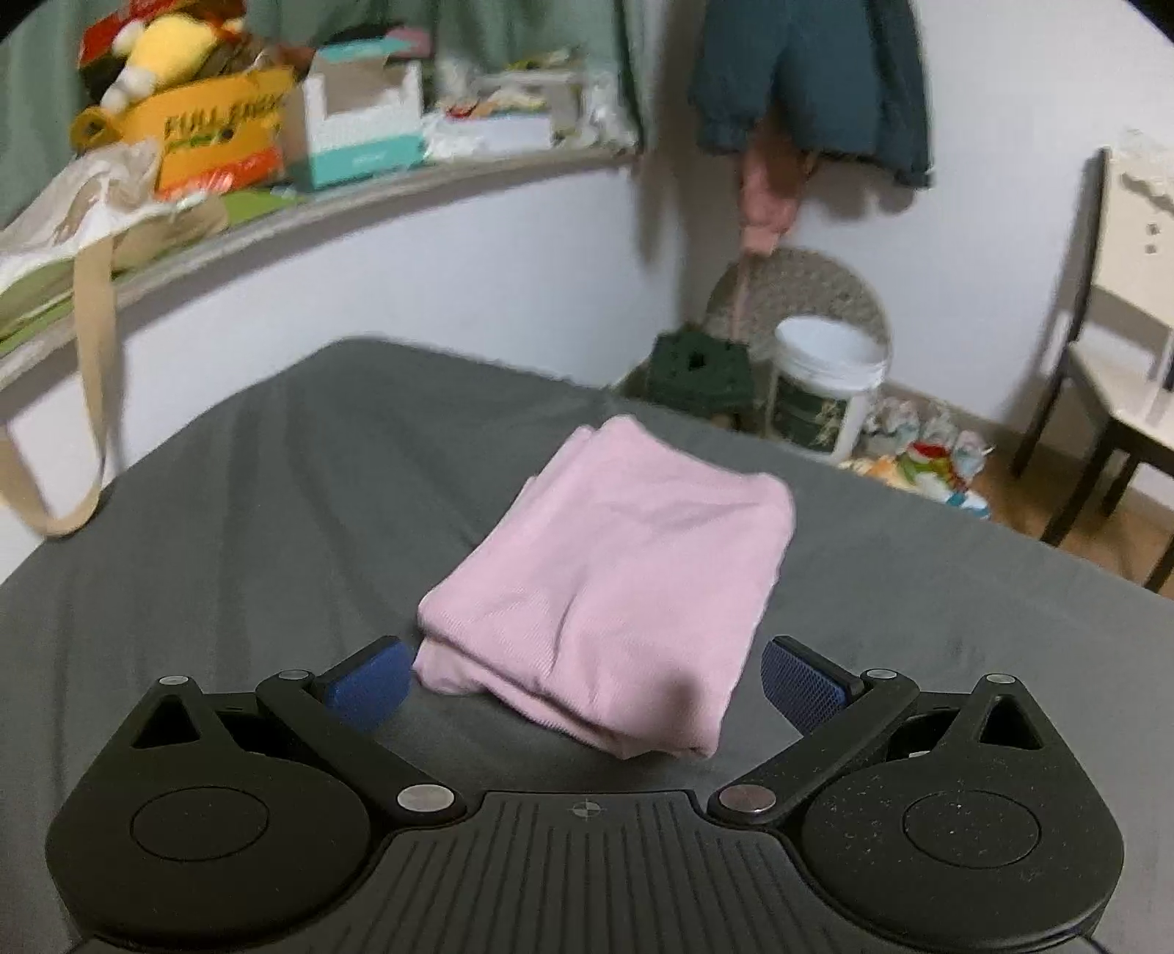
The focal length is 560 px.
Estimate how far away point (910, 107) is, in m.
0.747
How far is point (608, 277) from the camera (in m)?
1.033
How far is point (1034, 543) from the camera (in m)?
0.298
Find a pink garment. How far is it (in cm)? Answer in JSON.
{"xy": [609, 607], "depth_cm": 23.9}
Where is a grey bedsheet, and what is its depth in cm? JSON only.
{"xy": [291, 528], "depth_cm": 31.7}
